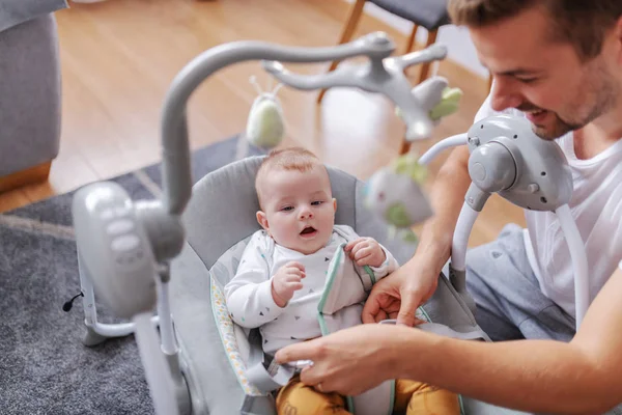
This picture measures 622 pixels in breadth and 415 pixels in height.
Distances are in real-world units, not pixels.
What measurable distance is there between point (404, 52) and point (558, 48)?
6.55ft

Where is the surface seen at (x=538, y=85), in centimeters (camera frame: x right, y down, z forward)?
(33, -18, 96)

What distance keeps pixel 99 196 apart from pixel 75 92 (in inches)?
78.4

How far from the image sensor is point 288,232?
132 centimetres

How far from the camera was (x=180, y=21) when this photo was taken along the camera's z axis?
3.10m

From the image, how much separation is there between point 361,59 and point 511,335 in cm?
91

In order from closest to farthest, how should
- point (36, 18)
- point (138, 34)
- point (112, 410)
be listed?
point (112, 410) < point (36, 18) < point (138, 34)

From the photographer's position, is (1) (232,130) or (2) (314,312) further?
(1) (232,130)

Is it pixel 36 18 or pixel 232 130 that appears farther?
pixel 232 130

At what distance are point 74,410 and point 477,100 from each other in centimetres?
193

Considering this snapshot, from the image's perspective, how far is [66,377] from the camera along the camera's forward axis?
1.61 meters

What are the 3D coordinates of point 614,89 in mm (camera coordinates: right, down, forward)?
(468, -182, 1018)

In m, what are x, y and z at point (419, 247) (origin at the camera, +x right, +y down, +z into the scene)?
(0.20, 0.08, 1.24)

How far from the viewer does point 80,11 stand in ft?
10.2

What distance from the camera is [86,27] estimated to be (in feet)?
9.77

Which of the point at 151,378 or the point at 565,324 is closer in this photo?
the point at 151,378

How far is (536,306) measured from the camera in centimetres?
132

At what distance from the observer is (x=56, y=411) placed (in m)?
1.53

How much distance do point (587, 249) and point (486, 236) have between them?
37.1 inches

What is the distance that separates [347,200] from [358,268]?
0.22 m

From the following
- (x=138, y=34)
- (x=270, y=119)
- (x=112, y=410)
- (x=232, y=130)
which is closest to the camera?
(x=270, y=119)

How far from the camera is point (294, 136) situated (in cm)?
245

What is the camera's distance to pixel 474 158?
1074 mm
